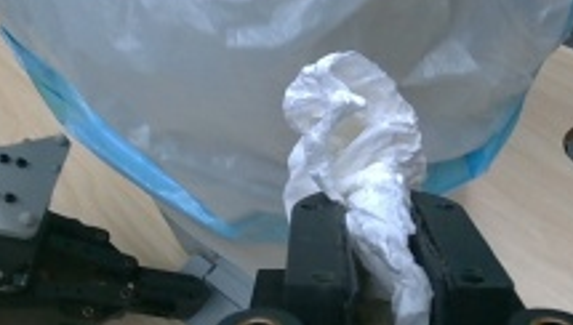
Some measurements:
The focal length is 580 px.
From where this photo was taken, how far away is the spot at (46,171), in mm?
about 271 mm
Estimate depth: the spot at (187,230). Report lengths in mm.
about 315 mm
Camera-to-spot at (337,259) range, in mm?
about 83 mm
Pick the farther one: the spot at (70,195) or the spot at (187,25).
the spot at (70,195)
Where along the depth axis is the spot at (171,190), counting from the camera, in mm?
about 240 mm
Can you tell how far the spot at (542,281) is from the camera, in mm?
about 336 mm
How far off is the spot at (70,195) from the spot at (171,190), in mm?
about 227 mm
